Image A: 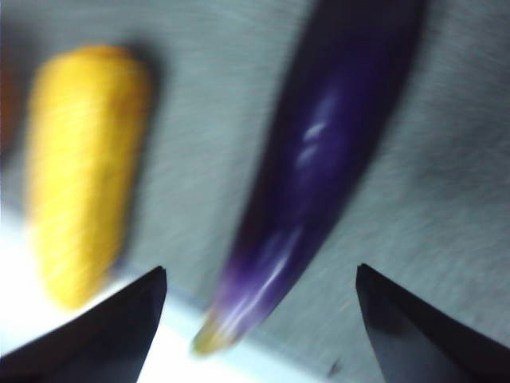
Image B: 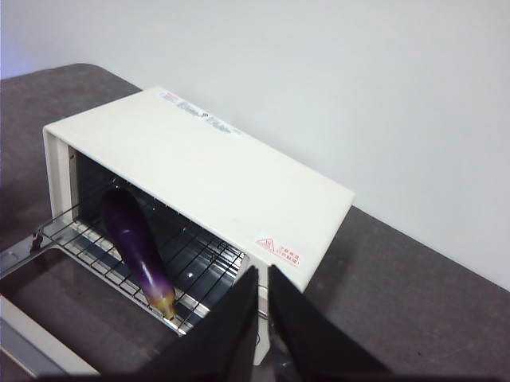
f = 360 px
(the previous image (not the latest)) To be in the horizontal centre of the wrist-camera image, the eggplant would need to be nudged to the left.
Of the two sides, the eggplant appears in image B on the left.
